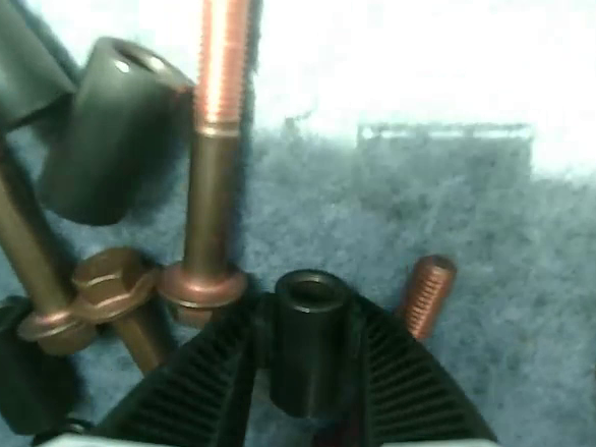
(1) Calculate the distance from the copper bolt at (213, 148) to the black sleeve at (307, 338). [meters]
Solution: 0.045 meters
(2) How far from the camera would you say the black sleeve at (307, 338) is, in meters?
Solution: 0.100 meters
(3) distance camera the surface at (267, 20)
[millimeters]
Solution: 84 millimeters
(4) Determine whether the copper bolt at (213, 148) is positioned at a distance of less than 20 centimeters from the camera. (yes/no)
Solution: Yes
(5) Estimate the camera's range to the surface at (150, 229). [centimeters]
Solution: 10.5 centimeters
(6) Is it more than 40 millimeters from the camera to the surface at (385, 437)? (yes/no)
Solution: Yes
